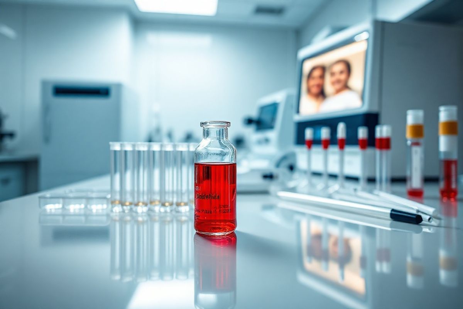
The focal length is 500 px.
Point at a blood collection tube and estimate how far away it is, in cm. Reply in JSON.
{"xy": [448, 150], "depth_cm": 53.7}
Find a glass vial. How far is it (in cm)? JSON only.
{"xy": [215, 180], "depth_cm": 37.3}
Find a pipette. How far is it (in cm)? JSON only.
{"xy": [352, 207], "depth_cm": 44.1}
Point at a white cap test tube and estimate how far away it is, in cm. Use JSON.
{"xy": [115, 175], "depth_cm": 45.6}
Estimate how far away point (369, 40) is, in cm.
66.8
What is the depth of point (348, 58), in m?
0.70
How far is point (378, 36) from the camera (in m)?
0.67
